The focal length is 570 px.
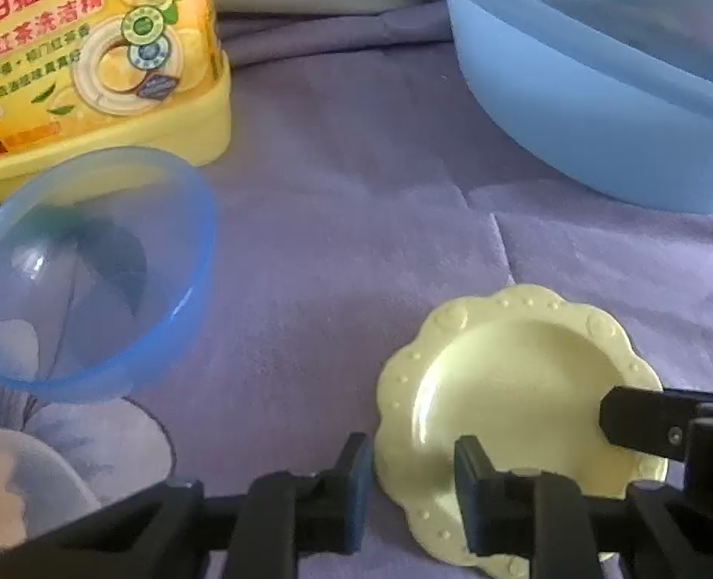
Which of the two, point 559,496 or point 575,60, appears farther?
point 575,60

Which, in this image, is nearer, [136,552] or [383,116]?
[136,552]

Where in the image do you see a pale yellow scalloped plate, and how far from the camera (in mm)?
[503,401], 170 mm

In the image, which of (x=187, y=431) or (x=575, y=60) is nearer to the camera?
(x=575, y=60)

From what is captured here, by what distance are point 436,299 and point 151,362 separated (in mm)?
105

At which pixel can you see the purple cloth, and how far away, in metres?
(375,219), 0.233 metres

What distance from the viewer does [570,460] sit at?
6.28 inches

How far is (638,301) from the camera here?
0.672 feet

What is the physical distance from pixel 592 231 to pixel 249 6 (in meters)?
0.228

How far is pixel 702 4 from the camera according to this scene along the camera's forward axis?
0.952ft

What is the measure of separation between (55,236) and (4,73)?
7.3cm

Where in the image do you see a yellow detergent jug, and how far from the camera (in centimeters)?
[42,16], 17.1 centimeters

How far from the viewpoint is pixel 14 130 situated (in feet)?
0.676

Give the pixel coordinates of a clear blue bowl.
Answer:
(79, 273)

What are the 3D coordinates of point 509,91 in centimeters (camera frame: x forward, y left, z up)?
(22.8, -6.5, 8.7)

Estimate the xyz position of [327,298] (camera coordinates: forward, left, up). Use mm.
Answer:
(212, 11, -3)

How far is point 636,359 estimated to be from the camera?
0.162m

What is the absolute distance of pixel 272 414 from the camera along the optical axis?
18.6 cm

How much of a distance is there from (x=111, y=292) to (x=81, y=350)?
1.12 inches

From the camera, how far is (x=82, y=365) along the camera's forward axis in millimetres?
200

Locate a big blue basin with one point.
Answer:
(655,46)

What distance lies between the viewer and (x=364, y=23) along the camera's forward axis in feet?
1.008
